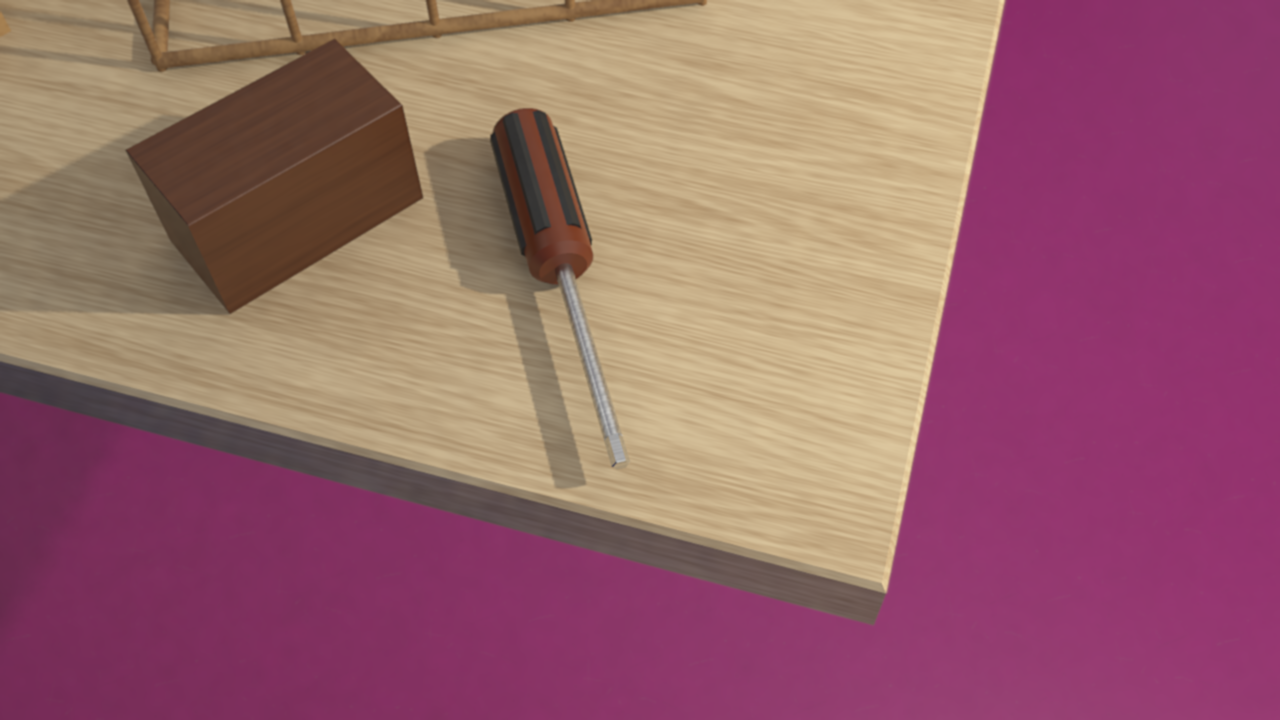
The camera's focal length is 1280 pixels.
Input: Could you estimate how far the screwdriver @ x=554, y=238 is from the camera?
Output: 43.5 cm
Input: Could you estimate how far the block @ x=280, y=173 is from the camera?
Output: 41.9 cm
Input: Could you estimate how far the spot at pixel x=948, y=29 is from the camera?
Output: 52.5 cm
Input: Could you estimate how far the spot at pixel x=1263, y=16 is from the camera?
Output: 164.1 cm
